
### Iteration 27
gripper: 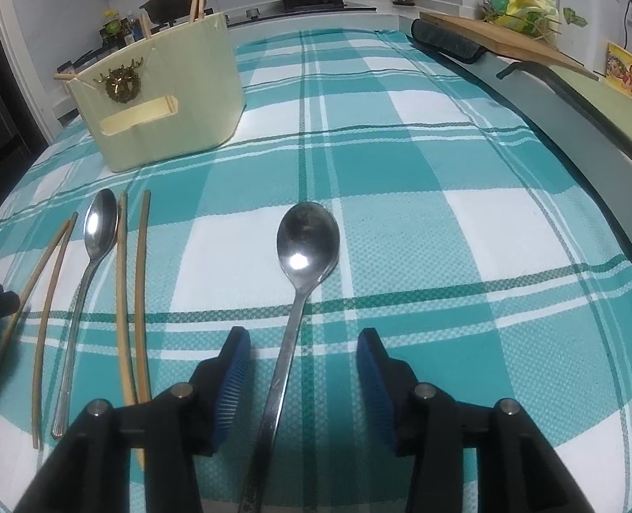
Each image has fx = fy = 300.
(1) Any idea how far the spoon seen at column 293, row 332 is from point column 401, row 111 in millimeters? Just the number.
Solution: 243
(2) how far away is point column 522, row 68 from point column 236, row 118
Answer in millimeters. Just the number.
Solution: 324

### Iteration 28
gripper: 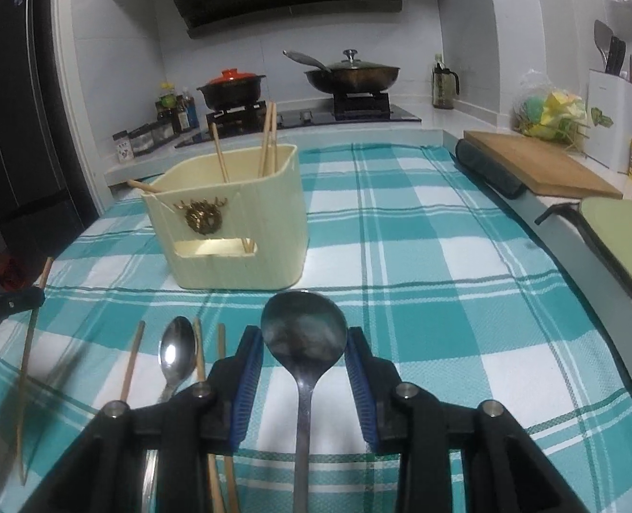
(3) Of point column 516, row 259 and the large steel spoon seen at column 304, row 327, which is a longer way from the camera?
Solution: point column 516, row 259
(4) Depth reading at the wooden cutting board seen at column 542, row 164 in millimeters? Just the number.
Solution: 355
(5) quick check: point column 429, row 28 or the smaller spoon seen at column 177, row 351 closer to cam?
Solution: smaller spoon seen at column 177, row 351
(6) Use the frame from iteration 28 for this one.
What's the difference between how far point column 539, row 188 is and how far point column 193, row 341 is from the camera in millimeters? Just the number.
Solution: 60
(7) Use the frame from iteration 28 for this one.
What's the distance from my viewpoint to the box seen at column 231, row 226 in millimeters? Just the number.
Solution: 266
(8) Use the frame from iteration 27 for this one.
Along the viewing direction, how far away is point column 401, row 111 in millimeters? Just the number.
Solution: 264
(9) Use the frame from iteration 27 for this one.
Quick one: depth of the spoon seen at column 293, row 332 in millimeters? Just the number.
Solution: 138
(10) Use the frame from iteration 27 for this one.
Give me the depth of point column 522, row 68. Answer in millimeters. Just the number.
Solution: 212
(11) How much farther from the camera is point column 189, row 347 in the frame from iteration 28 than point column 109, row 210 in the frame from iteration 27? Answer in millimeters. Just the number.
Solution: 41
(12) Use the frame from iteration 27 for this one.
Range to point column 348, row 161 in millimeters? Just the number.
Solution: 218
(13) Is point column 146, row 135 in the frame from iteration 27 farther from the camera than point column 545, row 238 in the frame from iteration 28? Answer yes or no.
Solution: no
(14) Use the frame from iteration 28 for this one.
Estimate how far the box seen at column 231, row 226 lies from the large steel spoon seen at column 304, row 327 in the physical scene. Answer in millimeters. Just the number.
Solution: 166
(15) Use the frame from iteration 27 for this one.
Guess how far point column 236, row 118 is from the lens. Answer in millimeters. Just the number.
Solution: 278
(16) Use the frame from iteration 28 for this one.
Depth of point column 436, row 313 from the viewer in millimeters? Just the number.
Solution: 257
